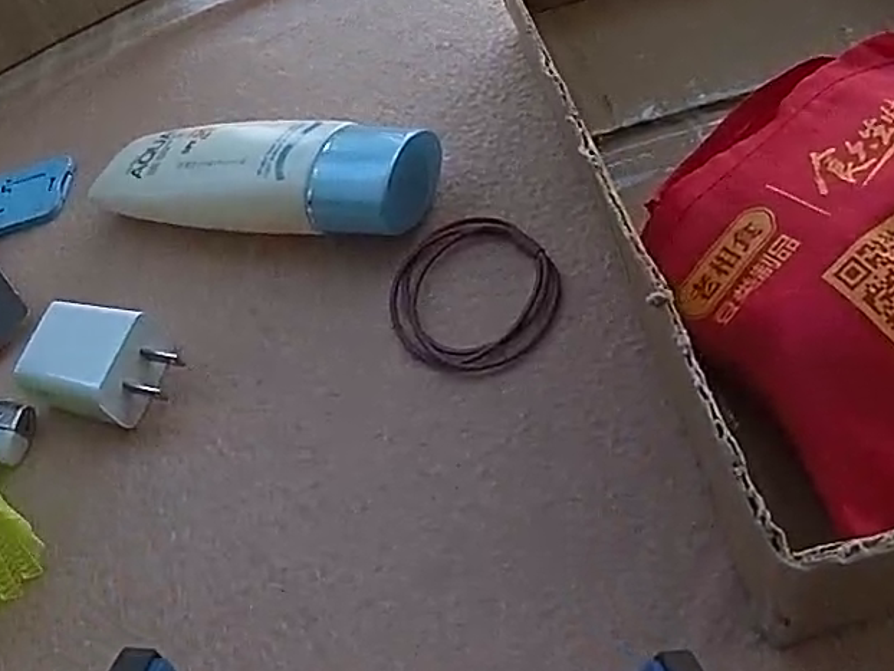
If the image is split into two equal columns numbered 0 and 1 from the right, which holds the red bag at <848, 246>, column 1 or column 0? Column 0
For a close-range photo scan at the same distance, which of the red bag at <848, 246> or the white charger plug would take more shots to cover completely? The red bag
Where would you grab the red bag at <848, 246>, its right or left side, to pull it out toward the nearest side edge of the image? Right
Suppose the image is mirrored across its vertical midline. Is the white charger plug then right or left of centre? Right
